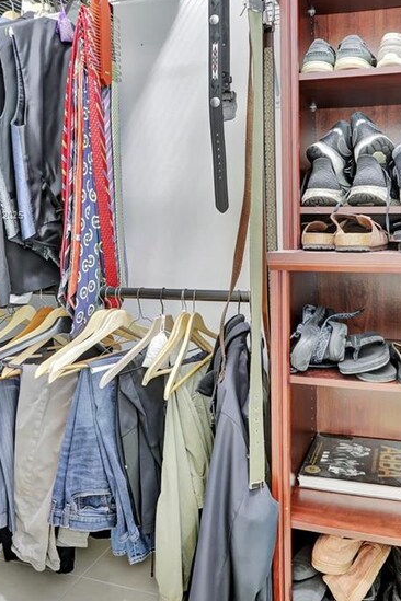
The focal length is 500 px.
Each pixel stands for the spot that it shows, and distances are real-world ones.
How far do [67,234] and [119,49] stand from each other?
0.68m

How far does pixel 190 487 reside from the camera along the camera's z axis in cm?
128

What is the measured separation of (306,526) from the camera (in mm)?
1205

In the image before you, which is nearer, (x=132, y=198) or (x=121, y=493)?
(x=121, y=493)

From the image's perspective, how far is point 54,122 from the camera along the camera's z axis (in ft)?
4.47

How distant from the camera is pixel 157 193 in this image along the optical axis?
1.78 metres

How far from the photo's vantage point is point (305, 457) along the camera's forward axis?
1.42 metres

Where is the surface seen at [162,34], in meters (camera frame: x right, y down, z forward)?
(-0.13, -0.93, 1.64)

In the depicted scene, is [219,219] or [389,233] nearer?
[389,233]

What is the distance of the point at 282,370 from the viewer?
112 centimetres

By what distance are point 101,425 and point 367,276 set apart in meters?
0.81

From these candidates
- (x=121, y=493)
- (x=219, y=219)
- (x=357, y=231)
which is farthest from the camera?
(x=219, y=219)

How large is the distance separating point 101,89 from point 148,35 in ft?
1.51

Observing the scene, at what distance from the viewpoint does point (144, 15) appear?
5.41 ft

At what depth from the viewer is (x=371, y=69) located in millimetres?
1062

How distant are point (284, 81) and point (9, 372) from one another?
102cm

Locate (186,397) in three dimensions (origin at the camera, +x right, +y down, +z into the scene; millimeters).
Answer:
(-30, 230, 1300)

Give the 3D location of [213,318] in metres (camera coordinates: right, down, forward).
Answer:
(0.05, 0.05, 1.77)

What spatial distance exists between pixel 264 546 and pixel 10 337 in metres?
0.99

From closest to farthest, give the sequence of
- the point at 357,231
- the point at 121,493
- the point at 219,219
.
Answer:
the point at 357,231
the point at 121,493
the point at 219,219

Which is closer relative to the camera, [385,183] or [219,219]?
[385,183]

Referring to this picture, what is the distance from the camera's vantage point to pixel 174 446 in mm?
1269

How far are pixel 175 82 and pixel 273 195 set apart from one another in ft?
2.61
